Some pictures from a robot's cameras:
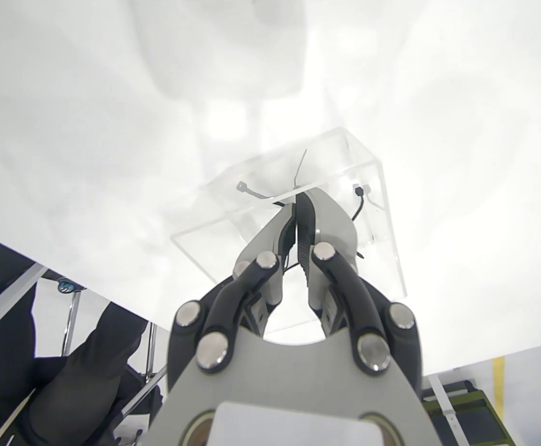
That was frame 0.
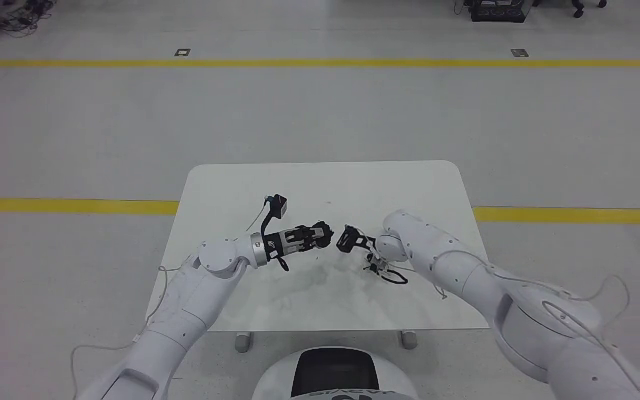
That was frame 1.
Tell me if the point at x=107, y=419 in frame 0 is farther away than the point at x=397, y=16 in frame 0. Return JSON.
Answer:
{"value": true}
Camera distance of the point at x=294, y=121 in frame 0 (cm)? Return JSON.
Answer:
{"value_cm": 10.2}
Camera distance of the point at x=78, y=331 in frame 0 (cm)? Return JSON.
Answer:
{"value_cm": 156.6}
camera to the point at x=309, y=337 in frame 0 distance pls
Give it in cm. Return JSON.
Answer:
{"value_cm": 24.1}
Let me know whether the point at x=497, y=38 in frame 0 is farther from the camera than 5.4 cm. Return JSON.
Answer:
{"value": true}
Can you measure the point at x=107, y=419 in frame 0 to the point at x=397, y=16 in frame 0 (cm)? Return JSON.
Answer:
{"value_cm": 117.8}
